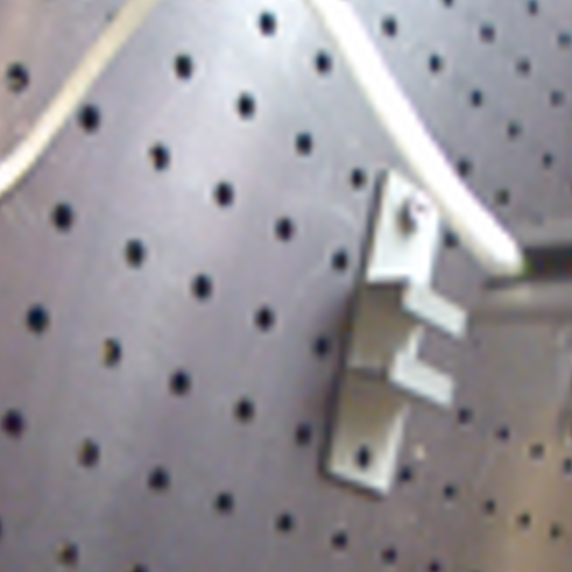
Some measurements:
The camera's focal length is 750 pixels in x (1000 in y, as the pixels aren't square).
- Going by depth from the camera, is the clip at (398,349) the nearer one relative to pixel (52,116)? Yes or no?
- no
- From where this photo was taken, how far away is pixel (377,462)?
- 27.1 centimetres
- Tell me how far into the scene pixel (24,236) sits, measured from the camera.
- 21.2 centimetres
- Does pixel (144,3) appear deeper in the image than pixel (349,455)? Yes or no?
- no
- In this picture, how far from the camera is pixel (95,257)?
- 22.3 centimetres
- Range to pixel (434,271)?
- 29.1 centimetres
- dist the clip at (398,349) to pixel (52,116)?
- 13.7 centimetres
